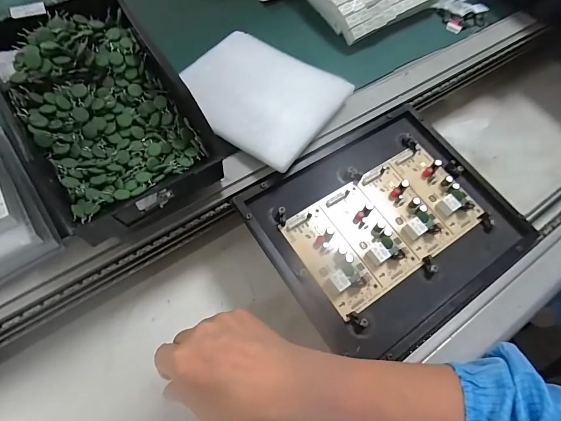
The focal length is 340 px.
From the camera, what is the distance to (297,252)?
0.38m

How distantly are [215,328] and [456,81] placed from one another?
49.9 centimetres

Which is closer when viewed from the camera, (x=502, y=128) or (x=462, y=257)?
(x=462, y=257)

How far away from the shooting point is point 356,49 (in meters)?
0.52

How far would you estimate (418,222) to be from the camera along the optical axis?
38.4cm

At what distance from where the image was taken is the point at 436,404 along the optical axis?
27.5 cm

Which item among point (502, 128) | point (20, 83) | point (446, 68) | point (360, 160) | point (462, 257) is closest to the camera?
point (20, 83)

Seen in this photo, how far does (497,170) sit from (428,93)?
18.5 cm

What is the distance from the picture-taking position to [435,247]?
1.277ft

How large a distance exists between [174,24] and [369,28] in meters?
0.34

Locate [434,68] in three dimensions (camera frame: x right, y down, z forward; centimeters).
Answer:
(22.3, -20.6, 49.8)

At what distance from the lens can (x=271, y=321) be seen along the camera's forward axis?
443 mm

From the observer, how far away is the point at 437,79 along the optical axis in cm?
49.9

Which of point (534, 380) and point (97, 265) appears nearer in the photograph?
point (534, 380)

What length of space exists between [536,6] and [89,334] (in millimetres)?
812

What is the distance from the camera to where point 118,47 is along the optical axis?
1.163 ft

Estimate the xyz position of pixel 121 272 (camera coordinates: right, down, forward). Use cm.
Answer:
(-17.3, 6.8, 37.4)

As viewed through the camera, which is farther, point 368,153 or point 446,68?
point 446,68

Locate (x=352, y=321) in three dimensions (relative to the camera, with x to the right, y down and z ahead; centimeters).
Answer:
(7.3, 11.2, 34.8)

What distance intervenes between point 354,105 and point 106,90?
0.981ft

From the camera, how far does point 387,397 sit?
27.2 cm

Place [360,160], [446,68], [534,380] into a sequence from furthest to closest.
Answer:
[446,68], [360,160], [534,380]

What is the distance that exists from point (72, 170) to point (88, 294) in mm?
136
